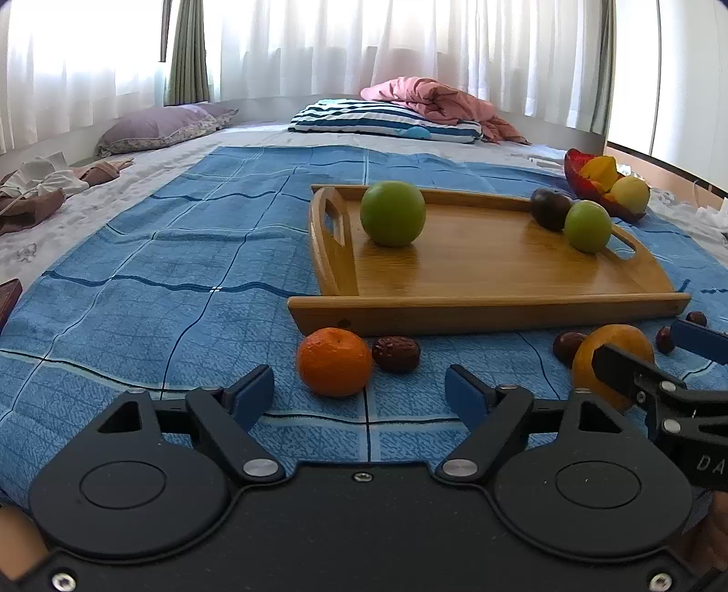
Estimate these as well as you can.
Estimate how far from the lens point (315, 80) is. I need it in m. Around 1.469 meters
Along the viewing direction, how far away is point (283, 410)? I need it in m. Around 0.147 meters
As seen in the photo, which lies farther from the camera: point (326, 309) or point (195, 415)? Point (326, 309)
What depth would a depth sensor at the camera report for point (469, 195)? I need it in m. Around 0.413 meters
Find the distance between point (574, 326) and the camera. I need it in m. Around 0.216 meters
